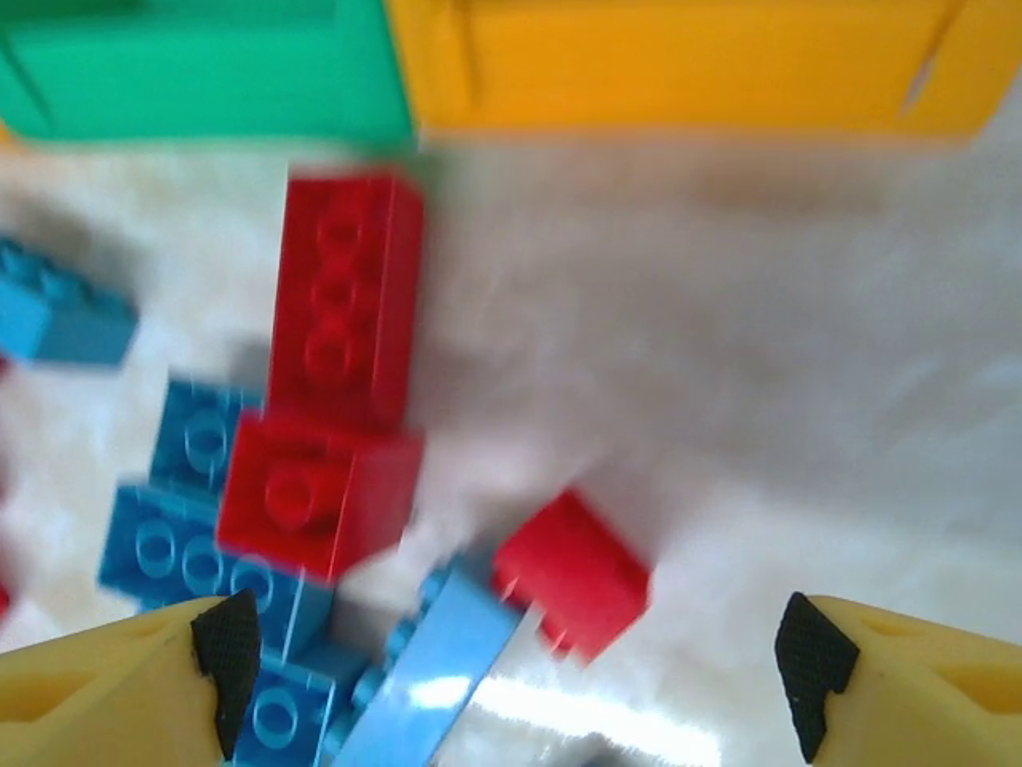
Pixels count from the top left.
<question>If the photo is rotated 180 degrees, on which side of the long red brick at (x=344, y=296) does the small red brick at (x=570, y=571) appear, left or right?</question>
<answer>left</answer>
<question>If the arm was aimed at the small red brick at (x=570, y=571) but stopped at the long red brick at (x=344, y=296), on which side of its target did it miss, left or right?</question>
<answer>left</answer>
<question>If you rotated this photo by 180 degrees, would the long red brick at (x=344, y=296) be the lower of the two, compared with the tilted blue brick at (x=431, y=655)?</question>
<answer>yes</answer>
